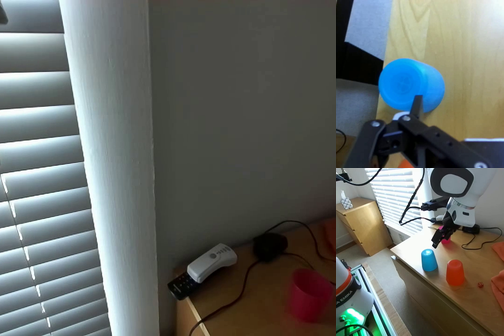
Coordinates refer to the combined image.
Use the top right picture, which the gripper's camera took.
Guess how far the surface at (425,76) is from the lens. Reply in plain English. In this image, the depth of the surface at (425,76) is roughly 18.2 cm.
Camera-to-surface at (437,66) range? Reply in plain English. The distance between the lens and the surface at (437,66) is 26.2 cm.
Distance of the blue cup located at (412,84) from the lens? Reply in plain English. The blue cup located at (412,84) is at a depth of 18.2 cm.
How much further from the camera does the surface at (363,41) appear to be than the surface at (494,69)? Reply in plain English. Measured from the camera, the surface at (363,41) sits behind the surface at (494,69) by 94.4 cm.
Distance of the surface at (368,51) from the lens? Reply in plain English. The distance from the camera to the surface at (368,51) is 117.2 cm.
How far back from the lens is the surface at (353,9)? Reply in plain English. Along the camera's viewing axis, the surface at (353,9) is 121.4 cm out.
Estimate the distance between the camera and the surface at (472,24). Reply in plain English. The surface at (472,24) lies at roughly 25.5 cm from the camera.
